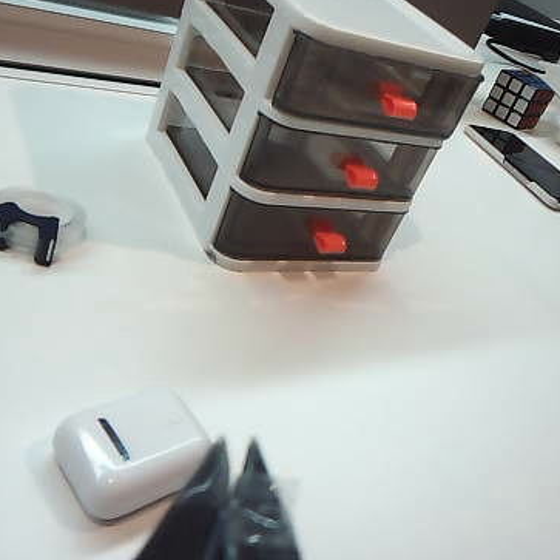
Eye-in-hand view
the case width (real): 5.3 cm
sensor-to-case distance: 25.9 cm
